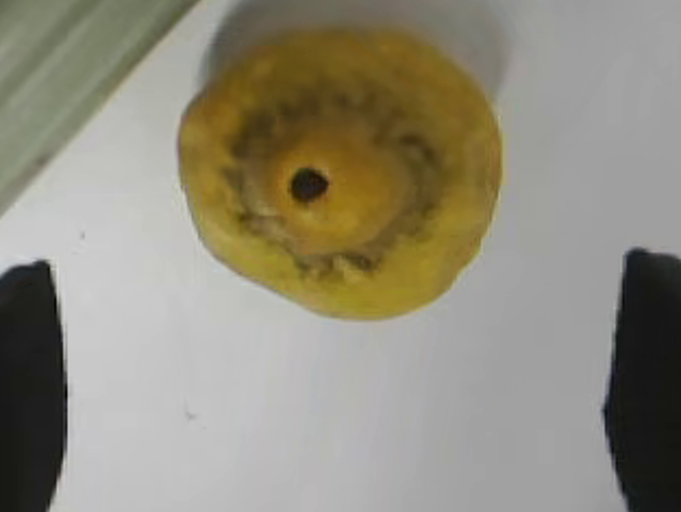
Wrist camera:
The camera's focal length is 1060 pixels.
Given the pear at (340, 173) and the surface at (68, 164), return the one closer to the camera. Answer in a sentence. Depth-wise, of the pear at (340, 173) and the surface at (68, 164), the nearer is the pear at (340, 173).
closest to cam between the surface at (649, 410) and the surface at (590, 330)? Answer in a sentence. Of the surface at (590, 330) and the surface at (649, 410), the one nearer the lens is the surface at (649, 410).
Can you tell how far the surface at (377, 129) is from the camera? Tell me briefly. The depth of the surface at (377, 129) is 0.211 m.
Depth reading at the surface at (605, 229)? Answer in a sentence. Measured from the camera, the surface at (605, 229) is 0.295 m away.
